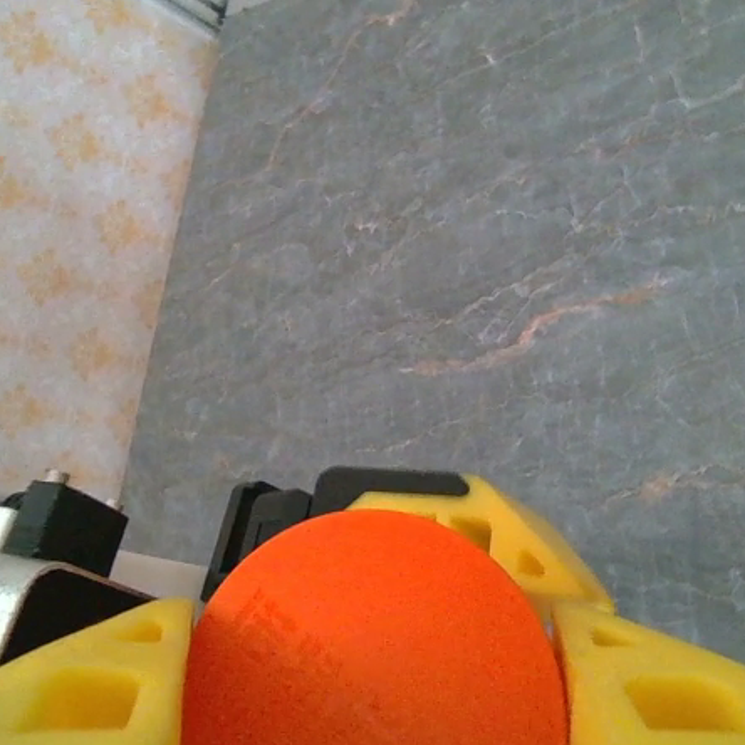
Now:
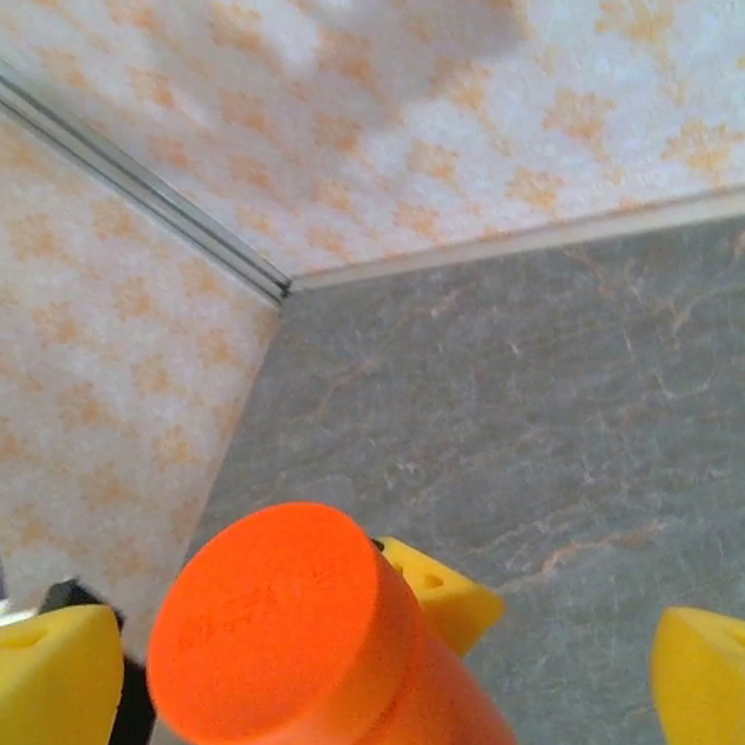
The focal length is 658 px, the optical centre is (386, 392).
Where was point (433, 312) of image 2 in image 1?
[391, 20]
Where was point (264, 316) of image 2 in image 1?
[202, 52]
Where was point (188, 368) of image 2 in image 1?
[119, 128]
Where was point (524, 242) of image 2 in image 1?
out of view
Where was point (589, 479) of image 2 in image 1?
[578, 226]
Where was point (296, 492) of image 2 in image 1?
[251, 266]
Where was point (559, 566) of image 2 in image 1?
[539, 335]
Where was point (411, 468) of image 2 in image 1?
[372, 228]
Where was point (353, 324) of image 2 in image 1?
[298, 49]
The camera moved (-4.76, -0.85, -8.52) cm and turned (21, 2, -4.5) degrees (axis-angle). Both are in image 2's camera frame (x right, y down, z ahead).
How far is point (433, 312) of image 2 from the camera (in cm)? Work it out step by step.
Same point in image 1: (391, 20)
Lens distortion: small
With the camera's turn undone = (391, 20) rotated by (-21, -2, 4.5) degrees = (385, 294)
Shift in x = 385 - 433 = -48 px
Pixels from centre = 385 - 386 = -1 px
Depth = (focal length * move right - pixels from centre * move ahead) / shift = (658 * (-4.76) - (-1) * (-8.52)) / (-48) = (-3132.08 - 8.52) / (-48) = -3140.6 / (-48) = 65.4 cm
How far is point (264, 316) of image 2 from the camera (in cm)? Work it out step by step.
Same point in image 1: (202, 52)
Lens distortion: small
With the camera's turn undone = (202, 52) rotated by (-21, -2, 4.5) degrees = (214, 305)
Shift in x = 214 - 264 = -50 px
Pixels from centre = 214 - 386 = -172 px
Depth = (focal length * move right - pixels from centre * move ahead) / shift = (658 * (-4.76) - (-172) * (-8.52)) / (-50) = (-3132.08 - 1465.44) / (-50) = -4597.52 / (-50) = 92.0 cm
